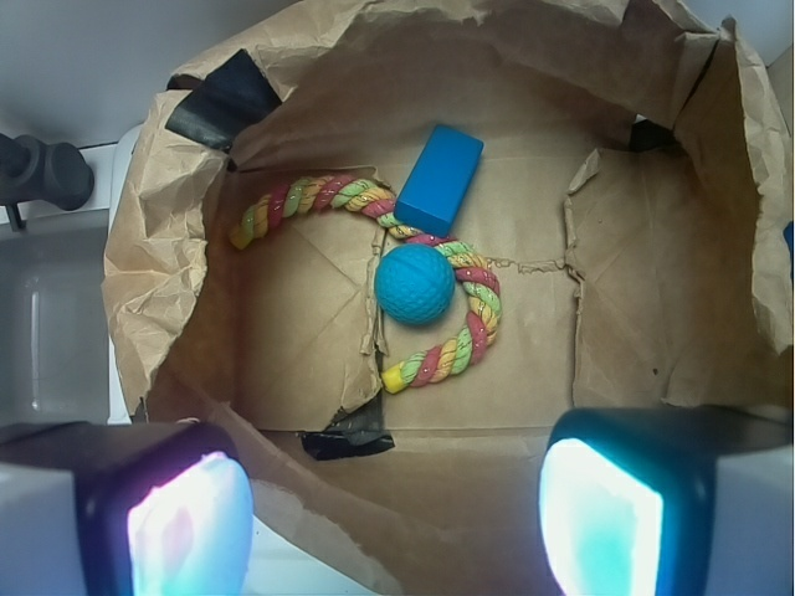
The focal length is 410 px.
Edge to edge, how wide is the flat blue block at (437, 180) (metres)?
Answer:
0.030 m
between the brown paper bag at (312, 360) and the blue ball at (415, 283) which is further from camera
[a] the blue ball
[b] the brown paper bag
Answer:
[b]
depth of the flat blue block at (437, 180)
[a] 0.211 m
[b] 0.095 m
[c] 0.142 m
Answer:
[a]
Checking: how far is the blue ball at (415, 283) from the brown paper bag at (312, 360)?
[a] 0.047 m
[b] 0.079 m
[c] 0.028 m
[d] 0.016 m
Answer:
[b]
